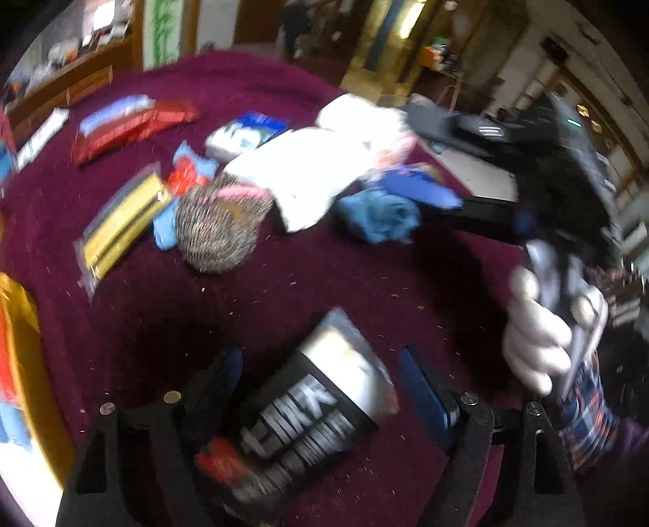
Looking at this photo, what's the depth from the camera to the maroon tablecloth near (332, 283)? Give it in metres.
I'd estimate 0.180 m.
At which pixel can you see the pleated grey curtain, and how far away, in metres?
This photo doesn't show any pleated grey curtain.
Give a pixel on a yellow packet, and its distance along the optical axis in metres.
(121, 223), 0.128 m
